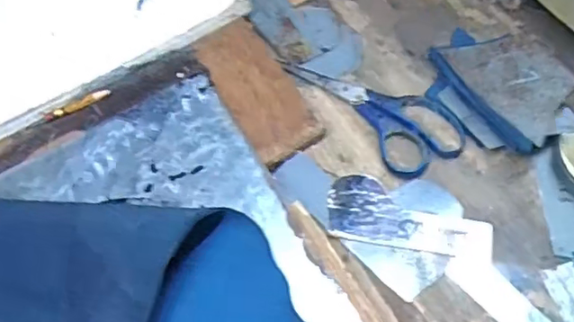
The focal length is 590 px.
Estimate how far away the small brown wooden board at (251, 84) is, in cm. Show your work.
Edges: (215, 30), (297, 152)
True span across the view ~ 12.6 cm
Span in pixels = sqrt((297 - 215)**2 + (152 - 30)**2) = 147 px
Depth = focal length * true span / span in pixels = 590 * 12.6 / 147 = 50.6 cm
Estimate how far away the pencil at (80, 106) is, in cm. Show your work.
Edges: (45, 119), (110, 90)
True span across the view ~ 6.1 cm
Span in pixels = sqrt((110 - 45)**2 + (119 - 90)**2) = 71 px
Depth = focal length * true span / span in pixels = 590 * 6.1 / 71 = 50.7 cm
